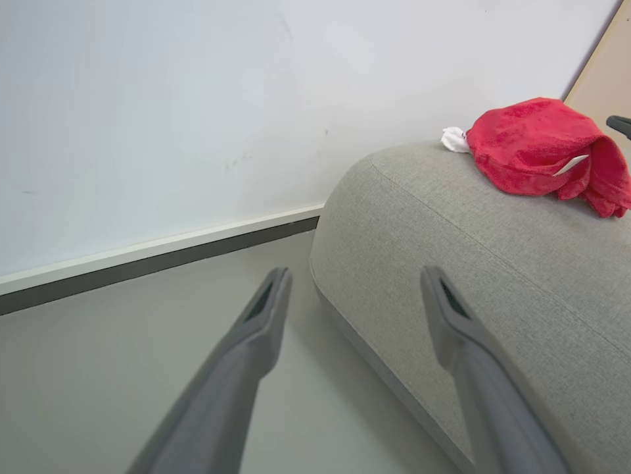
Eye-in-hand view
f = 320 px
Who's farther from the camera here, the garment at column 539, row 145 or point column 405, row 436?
Point column 405, row 436.
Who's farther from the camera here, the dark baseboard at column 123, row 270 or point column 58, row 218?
The dark baseboard at column 123, row 270.
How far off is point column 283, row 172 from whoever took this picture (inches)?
Approximately 27.0 in.
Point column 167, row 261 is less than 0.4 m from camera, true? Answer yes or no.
No.
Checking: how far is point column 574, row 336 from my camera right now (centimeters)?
Approximately 26.4 cm.
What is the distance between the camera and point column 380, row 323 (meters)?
Approximately 0.429 m.
